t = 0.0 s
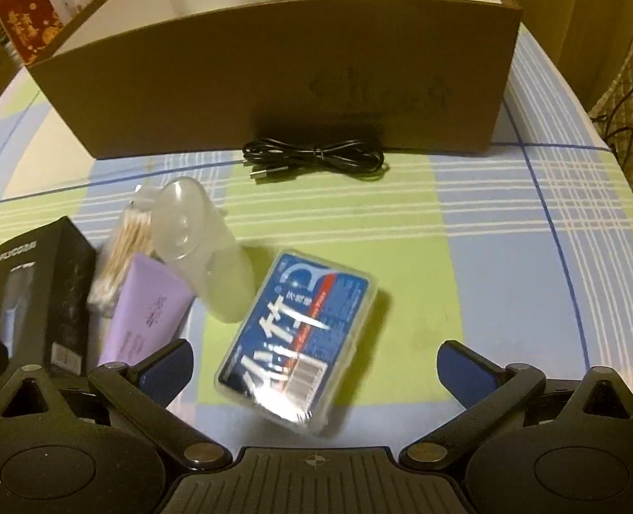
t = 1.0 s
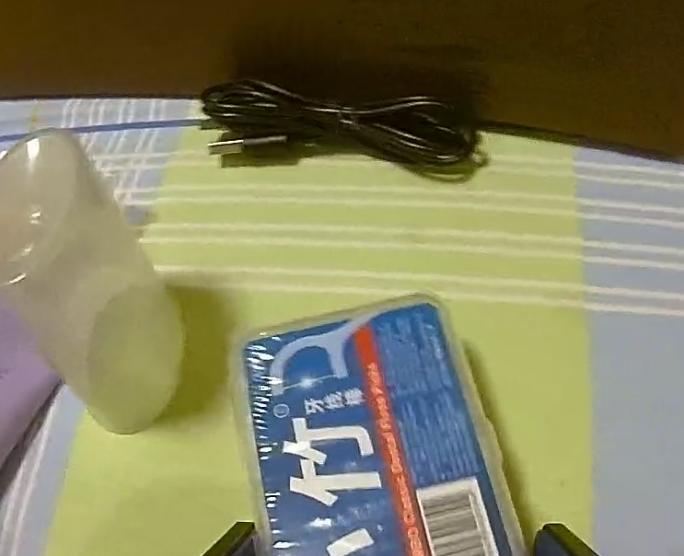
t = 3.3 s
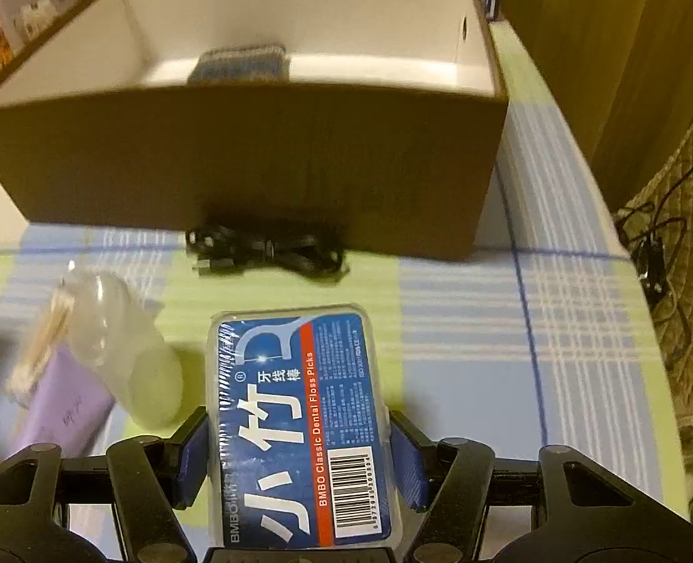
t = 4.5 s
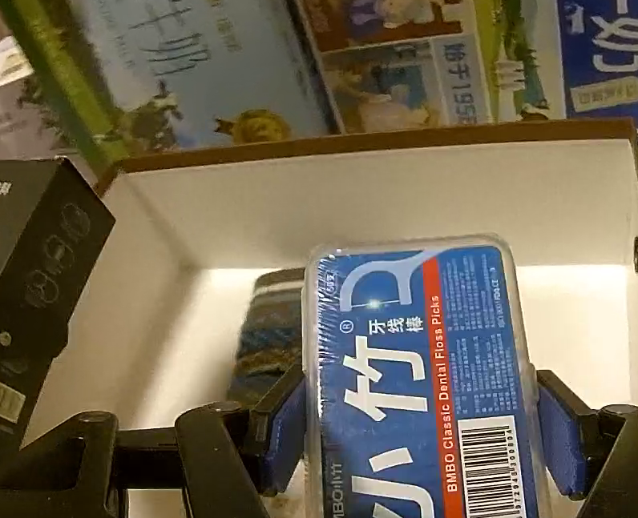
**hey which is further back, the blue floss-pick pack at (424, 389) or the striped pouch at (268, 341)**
striped pouch

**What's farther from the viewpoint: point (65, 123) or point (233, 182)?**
point (65, 123)

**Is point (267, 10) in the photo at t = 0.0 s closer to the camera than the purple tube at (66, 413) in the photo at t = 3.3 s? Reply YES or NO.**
YES

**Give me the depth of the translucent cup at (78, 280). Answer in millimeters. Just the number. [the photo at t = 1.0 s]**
150

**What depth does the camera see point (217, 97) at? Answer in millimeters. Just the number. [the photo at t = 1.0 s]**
241

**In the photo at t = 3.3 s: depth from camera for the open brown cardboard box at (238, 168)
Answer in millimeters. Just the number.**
247

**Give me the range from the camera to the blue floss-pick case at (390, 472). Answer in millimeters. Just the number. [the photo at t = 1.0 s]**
127

